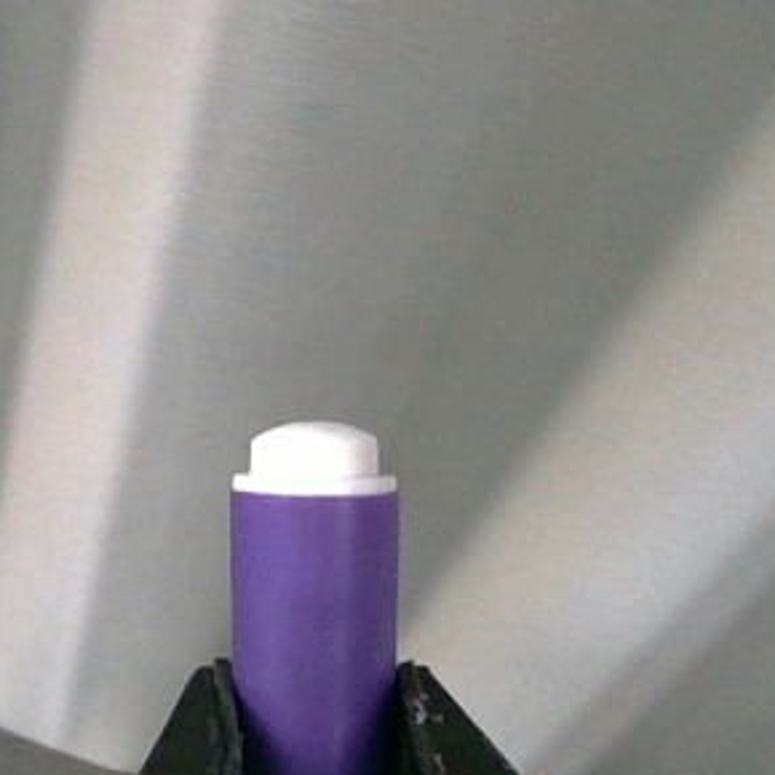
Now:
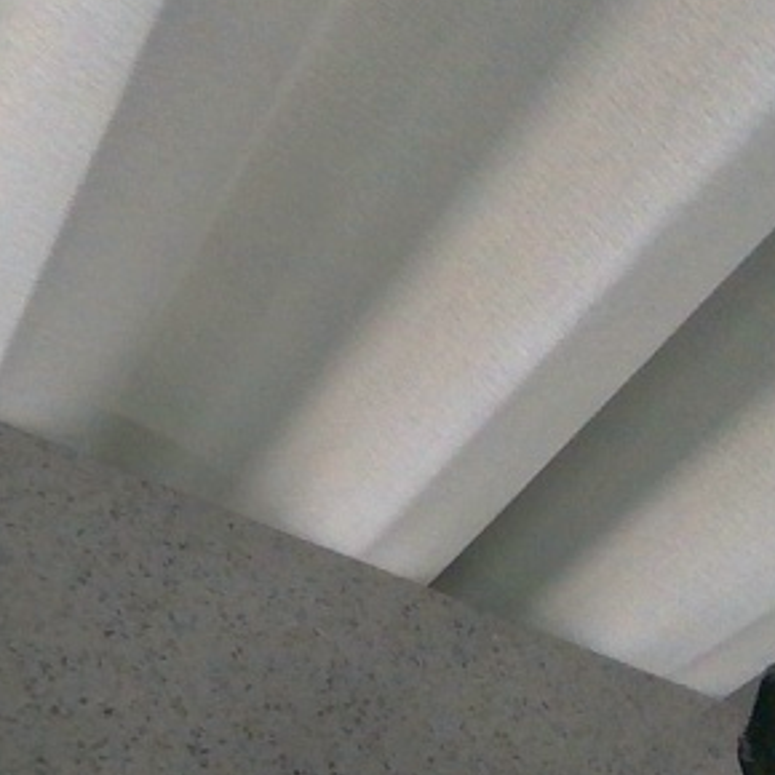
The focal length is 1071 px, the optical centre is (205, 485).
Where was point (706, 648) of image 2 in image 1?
out of view
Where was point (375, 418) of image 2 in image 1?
out of view
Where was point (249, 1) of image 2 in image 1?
[695, 643]
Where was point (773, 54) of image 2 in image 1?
out of view
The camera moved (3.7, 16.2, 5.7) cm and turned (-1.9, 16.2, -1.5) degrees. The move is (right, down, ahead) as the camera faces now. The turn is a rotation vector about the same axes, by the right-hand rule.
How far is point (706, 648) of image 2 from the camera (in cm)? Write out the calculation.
Same point in image 1: out of view, so can't triangulate
Estimated depth: about 44.0 cm
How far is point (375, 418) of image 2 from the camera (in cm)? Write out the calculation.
Same point in image 1: out of view, so can't triangulate
Estimated depth: about 38.0 cm
